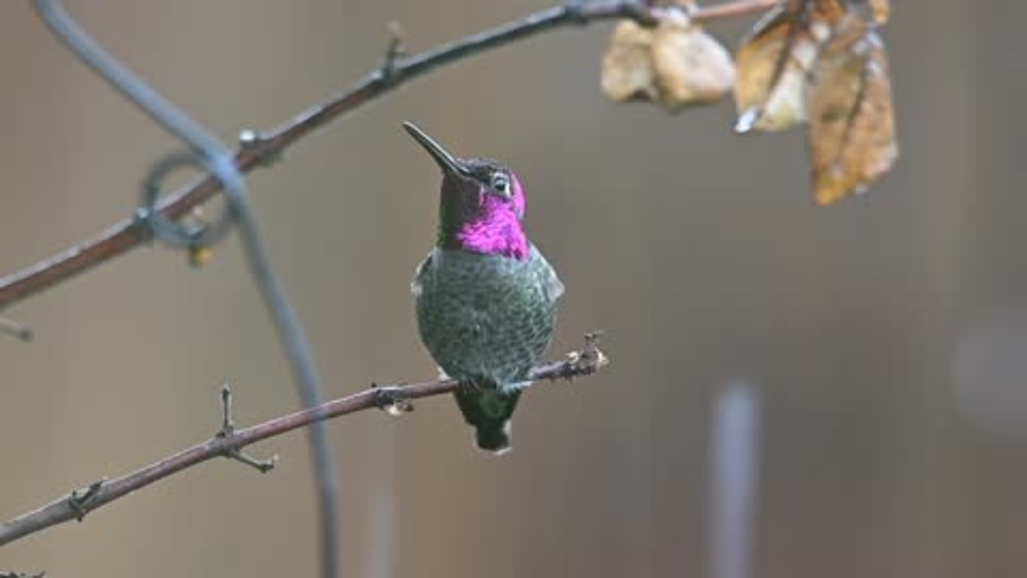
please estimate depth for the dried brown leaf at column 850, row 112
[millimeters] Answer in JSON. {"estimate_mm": 486}
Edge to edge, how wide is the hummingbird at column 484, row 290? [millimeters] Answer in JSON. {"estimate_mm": 39}
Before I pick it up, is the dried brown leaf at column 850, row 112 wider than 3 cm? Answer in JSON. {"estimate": false}
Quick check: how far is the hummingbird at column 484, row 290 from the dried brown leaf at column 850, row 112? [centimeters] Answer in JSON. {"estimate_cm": 14.6}
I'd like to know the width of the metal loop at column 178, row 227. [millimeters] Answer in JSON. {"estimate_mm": 20}
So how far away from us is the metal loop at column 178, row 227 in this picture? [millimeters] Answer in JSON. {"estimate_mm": 454}
